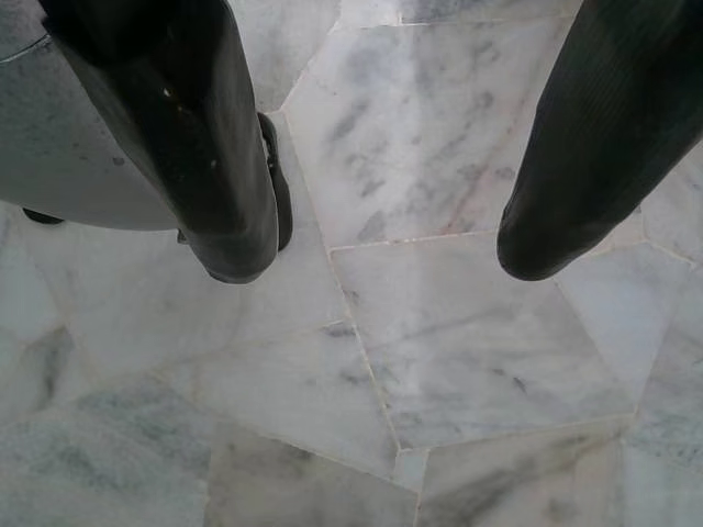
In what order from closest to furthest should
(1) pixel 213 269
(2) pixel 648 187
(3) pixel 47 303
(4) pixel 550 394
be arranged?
(2) pixel 648 187 → (1) pixel 213 269 → (3) pixel 47 303 → (4) pixel 550 394

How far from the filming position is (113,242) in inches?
23.14

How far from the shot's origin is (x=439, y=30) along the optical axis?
24.31 inches

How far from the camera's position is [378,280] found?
0.63m

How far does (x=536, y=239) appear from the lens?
8.7 centimetres

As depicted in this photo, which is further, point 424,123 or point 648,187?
point 424,123

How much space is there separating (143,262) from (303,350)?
25.3 cm

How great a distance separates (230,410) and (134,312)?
0.19 m

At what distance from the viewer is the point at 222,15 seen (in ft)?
0.20

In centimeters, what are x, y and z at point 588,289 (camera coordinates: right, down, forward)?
(36.0, 3.2, 66.3)

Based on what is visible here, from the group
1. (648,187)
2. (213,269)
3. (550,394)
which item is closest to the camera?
(648,187)

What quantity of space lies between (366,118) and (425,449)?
496 millimetres

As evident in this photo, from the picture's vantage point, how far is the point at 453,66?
62.2 cm

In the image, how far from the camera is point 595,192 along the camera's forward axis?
0.227ft

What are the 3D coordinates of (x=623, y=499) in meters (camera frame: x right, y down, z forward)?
(0.430, 0.369, 0.685)

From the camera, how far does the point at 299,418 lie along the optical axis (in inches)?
24.65

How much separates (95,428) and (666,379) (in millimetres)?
866

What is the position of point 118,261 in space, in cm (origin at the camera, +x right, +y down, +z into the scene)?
(-32.4, -0.9, 59.0)

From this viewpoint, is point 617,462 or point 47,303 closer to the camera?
point 47,303

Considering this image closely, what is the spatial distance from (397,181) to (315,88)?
0.17m

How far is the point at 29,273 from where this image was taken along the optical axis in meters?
0.58

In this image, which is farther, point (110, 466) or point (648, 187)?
point (110, 466)

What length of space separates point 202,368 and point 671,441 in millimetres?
743
